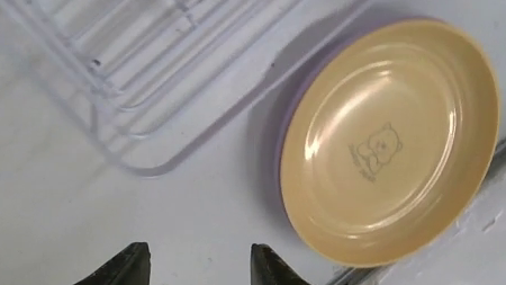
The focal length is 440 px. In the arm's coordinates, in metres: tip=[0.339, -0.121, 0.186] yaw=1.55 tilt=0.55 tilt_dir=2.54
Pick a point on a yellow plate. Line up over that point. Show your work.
Yellow plate: pixel (389, 142)
Going straight down, the gripper lands at: (124, 127)
Gap right in the picture ≈ 0.212 m
Gap up in the picture ≈ -0.029 m
Picture right, in the arm's axes = (cos(yaw), sin(yaw)) = (cos(1.55), sin(1.55)) = (0.021, 1.000)
Picture up, in the arm's axes = (-sin(yaw), cos(yaw)) = (-1.000, 0.021)
Move = gap right × picture right + gap up × picture up = 0.212 × (0.021, 1.000) + (-0.029) × (-1.000, 0.021) = (0.033, 0.211) m
Target = tip + move = (0.339, -0.121) + (0.033, 0.211) = (0.372, 0.090) m
Distance to move = √(0.033² + 0.211²) = 0.214 m
Lined up before the move (within 0.02 m)? 0.214 ≥ 0.02, so no
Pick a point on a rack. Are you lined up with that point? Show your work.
Rack: pixel (155, 32)
Going straight down, the gripper lands at: (124, 127)
Gap right in the picture ≈ 0.025 m
Gap up in the picture ≈ 0.060 m
Picture right, in the arm's axes = (cos(yaw), sin(yaw)) = (cos(1.55), sin(1.55)) = (0.021, 1.000)
Picture up, in the arm's axes = (-sin(yaw), cos(yaw)) = (-1.000, 0.021)
Move = gap right × picture right + gap up × picture up = 0.025 × (0.021, 1.000) + 0.060 × (-1.000, 0.021) = (-0.059, 0.026) m
Target = tip + move = (0.339, -0.121) + (-0.059, 0.026) = (0.280, -0.095) m
Distance to move = √((-0.059)² + 0.026²) = 0.064 m
Lined up (within 0.02 m)? 0.064 ≥ 0.02, so no
